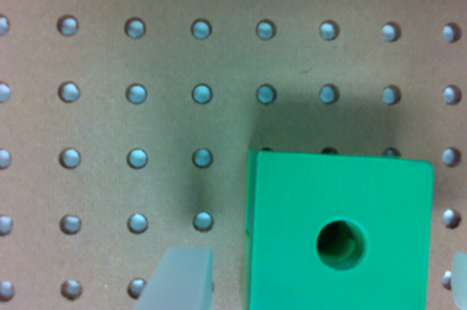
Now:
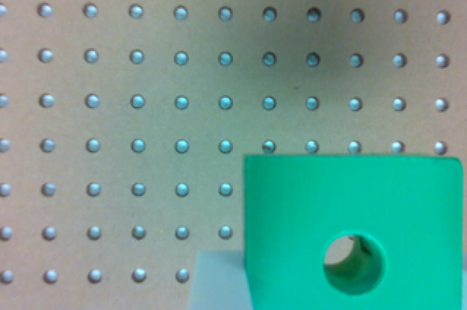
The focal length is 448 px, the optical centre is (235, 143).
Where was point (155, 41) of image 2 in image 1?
[95, 1]
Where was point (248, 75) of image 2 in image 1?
[234, 52]
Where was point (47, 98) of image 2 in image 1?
out of view
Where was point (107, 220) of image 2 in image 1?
[25, 270]
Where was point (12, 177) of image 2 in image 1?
out of view
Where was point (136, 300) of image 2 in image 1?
out of view
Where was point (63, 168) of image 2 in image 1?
out of view
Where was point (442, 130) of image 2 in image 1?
out of view
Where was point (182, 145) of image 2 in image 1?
[137, 157]
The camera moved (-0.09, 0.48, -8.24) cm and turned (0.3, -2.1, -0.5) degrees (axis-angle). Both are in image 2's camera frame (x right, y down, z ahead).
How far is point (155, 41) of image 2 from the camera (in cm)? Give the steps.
Same point in image 1: (95, 1)
Lens distortion: small
Without the rotation = (95, 1) rotated by (-0.3, 2.1, 0.5) degrees = (114, 4)
Parallax in x = 114 − 155 = -41 px
Pixels from centre = 114 − 235 = -121 px
Depth = (focal length × move right − pixels from centre × move ahead) ÷ parallax = (448 × (-0.09) − (-121) × (-8.24)) ÷ (-41) = (-40.32 − 997.04) ÷ (-41) = -1037.36 ÷ (-41) = 25.3 cm
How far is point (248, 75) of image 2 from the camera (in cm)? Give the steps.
Same point in image 1: (234, 52)
Lens distortion: small
Without the rotation = (234, 52) rotated by (-0.3, 2.1, 0.5) degrees = (251, 54)
Parallax in y = 54 − 75 = -21 px
Pixels from centre = 54 − 143 = -89 px
Depth = (focal length × move down − pixels from centre × move ahead) ÷ parallax = (448 × 0.48 − (-89) × (-8.24)) ÷ (-21) = (215.04 − 733.36) ÷ (-21) = -518.32 ÷ (-21) = 24.7 cm
